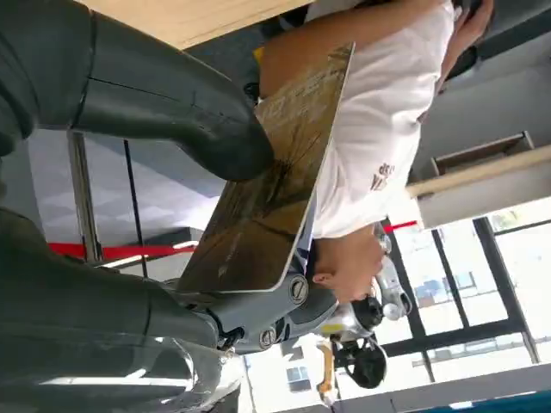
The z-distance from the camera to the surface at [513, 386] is 384 centimetres.
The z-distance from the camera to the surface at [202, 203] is 447 centimetres.
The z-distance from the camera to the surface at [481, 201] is 263 centimetres.
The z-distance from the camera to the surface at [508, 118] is 280 centimetres.
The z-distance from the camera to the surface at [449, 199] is 268 centimetres.
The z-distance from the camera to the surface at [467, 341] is 506 centimetres.
